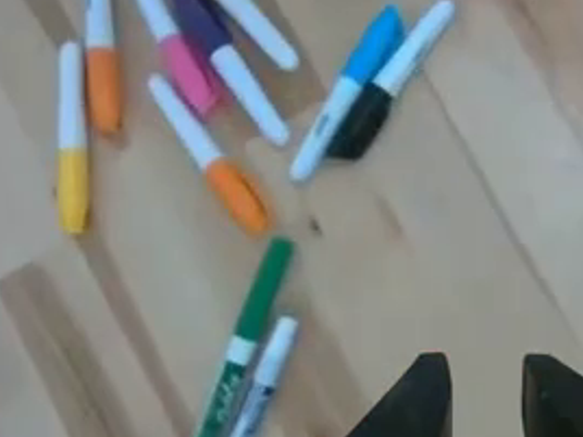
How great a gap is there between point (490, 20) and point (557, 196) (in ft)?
0.283

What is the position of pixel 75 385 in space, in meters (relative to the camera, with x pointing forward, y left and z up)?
(0.338, 0.096, -0.077)

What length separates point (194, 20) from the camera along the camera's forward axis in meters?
0.335

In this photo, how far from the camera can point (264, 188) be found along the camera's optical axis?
0.329 meters

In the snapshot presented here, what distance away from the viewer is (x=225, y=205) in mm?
332

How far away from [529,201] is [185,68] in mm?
165

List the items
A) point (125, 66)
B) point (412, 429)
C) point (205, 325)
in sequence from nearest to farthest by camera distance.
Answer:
1. point (412, 429)
2. point (205, 325)
3. point (125, 66)

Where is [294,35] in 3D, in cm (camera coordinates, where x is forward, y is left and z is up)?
(33.4, -0.3, 8.4)

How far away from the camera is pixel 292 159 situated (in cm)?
32.8

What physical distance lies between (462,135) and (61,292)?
0.644 ft

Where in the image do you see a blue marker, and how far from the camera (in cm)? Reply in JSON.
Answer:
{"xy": [366, 53], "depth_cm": 31.6}

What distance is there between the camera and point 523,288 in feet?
0.977

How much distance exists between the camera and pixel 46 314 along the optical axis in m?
0.345

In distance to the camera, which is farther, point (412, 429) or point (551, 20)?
point (551, 20)

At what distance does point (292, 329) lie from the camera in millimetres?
312

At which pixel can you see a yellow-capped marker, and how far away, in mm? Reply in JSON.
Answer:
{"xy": [70, 131], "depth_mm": 341}

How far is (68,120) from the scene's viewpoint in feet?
1.122

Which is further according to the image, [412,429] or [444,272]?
[444,272]

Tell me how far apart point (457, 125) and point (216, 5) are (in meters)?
0.126

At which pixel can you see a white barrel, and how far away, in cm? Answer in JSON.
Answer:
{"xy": [253, 405], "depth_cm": 30.9}
